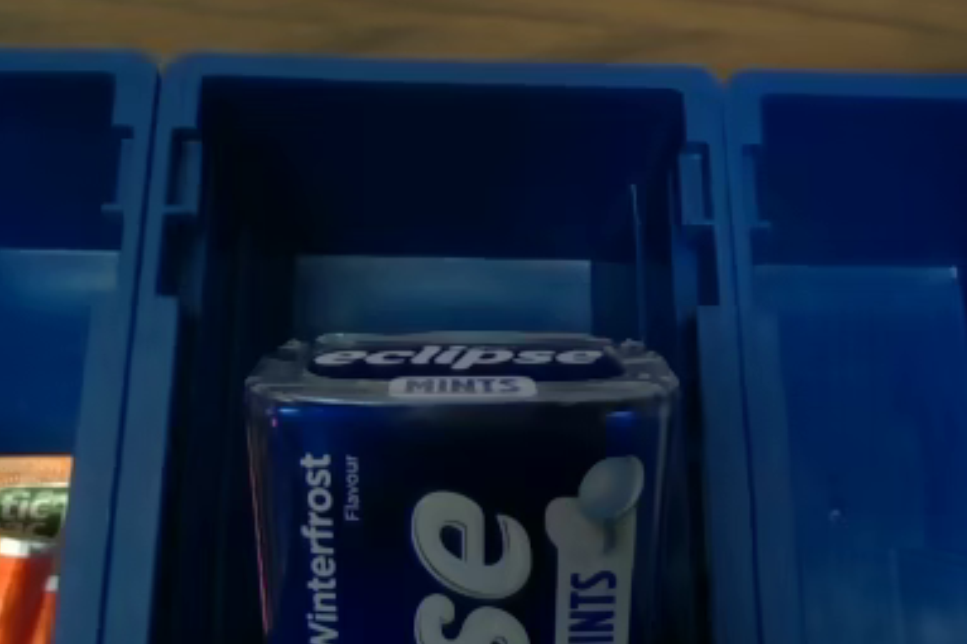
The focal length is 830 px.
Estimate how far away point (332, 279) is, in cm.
21.7
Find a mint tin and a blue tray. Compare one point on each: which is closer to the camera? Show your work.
Mint tin: at (465, 561), depth ~ 7.1 cm
Blue tray: at (160, 281), depth ~ 13.7 cm
Depths: 7.1 < 13.7
Closer to the camera: mint tin
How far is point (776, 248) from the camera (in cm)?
21.4
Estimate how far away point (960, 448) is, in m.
0.214
